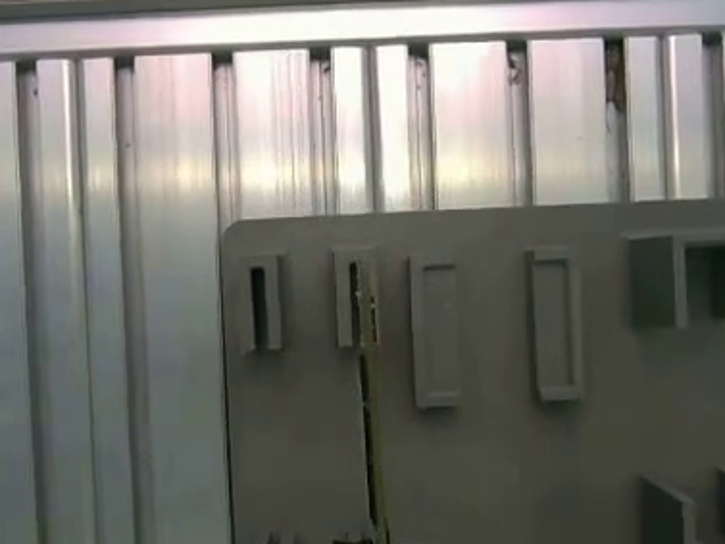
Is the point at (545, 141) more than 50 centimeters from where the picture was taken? no
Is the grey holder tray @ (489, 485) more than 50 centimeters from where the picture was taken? no
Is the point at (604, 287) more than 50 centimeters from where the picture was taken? no
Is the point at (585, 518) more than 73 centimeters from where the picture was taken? no
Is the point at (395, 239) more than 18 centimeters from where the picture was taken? yes
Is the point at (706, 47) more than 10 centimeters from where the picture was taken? yes
